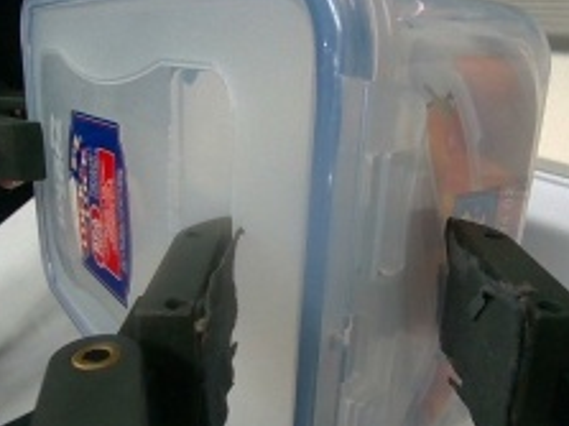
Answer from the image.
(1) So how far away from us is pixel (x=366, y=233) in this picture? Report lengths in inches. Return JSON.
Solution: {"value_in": 3.5}
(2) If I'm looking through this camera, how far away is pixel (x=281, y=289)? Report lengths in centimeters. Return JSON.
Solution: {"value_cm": 9.4}
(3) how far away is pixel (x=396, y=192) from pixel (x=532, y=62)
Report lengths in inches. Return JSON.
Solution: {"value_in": 2.6}
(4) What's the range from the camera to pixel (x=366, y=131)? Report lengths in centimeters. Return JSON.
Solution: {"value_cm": 8.3}
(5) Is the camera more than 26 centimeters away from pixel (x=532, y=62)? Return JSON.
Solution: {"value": false}
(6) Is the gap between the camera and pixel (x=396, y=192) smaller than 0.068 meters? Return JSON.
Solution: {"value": false}
